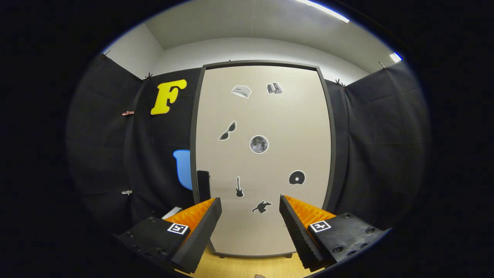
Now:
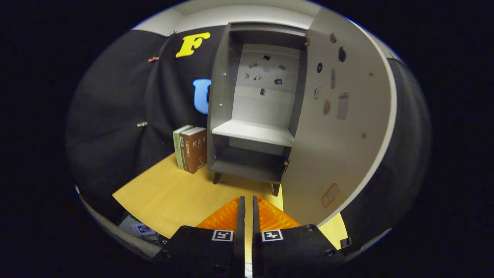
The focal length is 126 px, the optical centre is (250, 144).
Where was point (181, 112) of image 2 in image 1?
[165, 185]
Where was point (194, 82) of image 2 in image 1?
[174, 153]
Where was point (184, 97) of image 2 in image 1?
[166, 169]
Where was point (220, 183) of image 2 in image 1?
[227, 257]
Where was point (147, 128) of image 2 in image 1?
[132, 197]
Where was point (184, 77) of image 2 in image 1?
[163, 144]
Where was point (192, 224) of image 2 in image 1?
out of view
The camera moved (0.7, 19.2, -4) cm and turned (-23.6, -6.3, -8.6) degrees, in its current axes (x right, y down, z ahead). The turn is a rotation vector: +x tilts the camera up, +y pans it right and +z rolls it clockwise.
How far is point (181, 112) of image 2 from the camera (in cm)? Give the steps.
Same point in image 1: (165, 185)
Lens distortion: too large to triangulate
Estimated depth ≈ 80.4 cm
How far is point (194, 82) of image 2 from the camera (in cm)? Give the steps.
Same point in image 1: (174, 153)
Lens distortion: too large to triangulate
Estimated depth ≈ 71.4 cm
